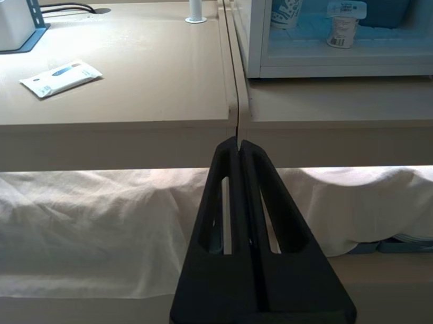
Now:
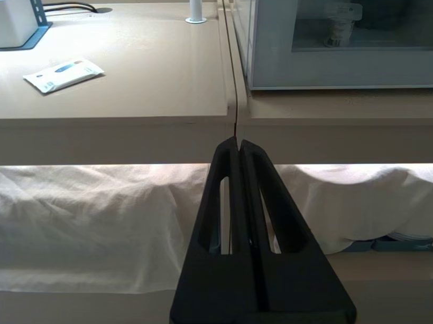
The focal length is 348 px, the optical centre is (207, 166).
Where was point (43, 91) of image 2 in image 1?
[39, 96]
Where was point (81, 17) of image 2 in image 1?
[79, 18]
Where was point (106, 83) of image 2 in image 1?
[104, 86]
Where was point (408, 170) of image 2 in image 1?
[414, 170]
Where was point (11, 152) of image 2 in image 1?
[8, 159]
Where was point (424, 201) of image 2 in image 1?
[431, 202]
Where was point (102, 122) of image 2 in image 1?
[100, 127]
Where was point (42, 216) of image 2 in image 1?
[42, 221]
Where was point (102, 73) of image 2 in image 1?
[100, 76]
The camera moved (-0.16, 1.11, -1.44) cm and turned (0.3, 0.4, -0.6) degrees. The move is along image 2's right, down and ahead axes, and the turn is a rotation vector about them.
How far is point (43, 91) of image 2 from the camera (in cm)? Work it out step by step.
Match in image 1: (39, 96)
Lens distortion: small
Corrected for the turn = (39, 96) rotated by (-0.3, -0.4, 0.6) degrees = (37, 96)
Disparity in x = 37 - 43 = -6 px, too small to triangulate
Estimated depth ≈ 59.8 cm
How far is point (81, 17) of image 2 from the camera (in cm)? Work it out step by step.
Match in image 1: (79, 18)
Lens distortion: small
Corrected for the turn = (79, 18) rotated by (-0.3, -0.4, 0.6) degrees = (78, 18)
Disparity in x = 78 - 81 = -3 px, too small to triangulate
Estimated depth ≈ 94.7 cm
